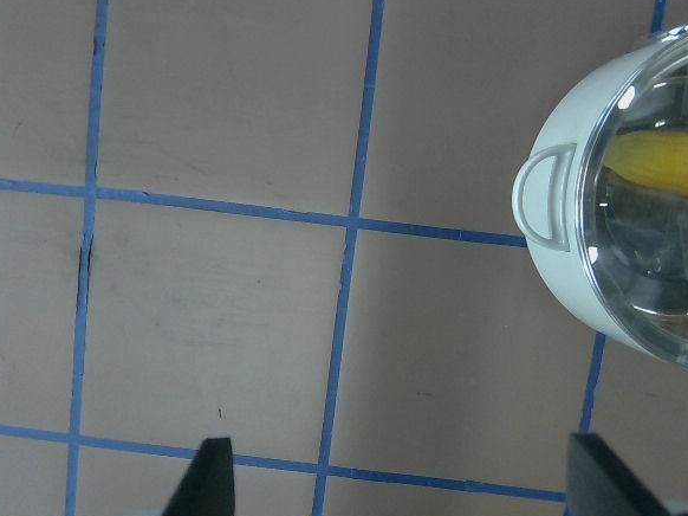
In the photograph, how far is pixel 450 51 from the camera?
1.547 feet

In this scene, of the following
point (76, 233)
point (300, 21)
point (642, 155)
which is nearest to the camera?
point (642, 155)

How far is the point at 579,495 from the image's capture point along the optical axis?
0.138m

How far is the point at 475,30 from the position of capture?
0.468 m

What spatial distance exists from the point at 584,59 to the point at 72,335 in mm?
525

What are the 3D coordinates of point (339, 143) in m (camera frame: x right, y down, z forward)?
(-0.004, -0.102, 0.485)

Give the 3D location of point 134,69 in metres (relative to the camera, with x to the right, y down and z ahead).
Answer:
(-0.185, -0.167, 0.483)

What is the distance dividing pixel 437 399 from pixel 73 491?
1.189ft

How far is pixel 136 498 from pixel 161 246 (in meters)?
0.247

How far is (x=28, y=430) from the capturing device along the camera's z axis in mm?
530

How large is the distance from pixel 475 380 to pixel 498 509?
13.0 cm

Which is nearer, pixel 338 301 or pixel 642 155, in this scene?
pixel 642 155

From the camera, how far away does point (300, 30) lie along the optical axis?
0.474m

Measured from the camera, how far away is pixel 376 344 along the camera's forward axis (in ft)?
1.664

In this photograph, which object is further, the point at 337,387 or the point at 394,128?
the point at 337,387

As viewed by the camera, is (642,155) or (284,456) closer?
(642,155)

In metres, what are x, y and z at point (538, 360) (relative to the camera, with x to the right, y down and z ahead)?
(0.180, 0.094, 0.503)

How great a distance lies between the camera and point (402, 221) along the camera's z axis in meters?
0.492

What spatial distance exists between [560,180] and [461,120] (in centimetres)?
14.1

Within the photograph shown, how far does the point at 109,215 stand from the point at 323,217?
0.638 ft

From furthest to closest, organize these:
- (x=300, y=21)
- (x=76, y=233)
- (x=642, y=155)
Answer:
(x=76, y=233)
(x=300, y=21)
(x=642, y=155)

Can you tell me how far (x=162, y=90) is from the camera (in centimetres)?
48.5

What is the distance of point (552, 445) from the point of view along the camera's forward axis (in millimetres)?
513
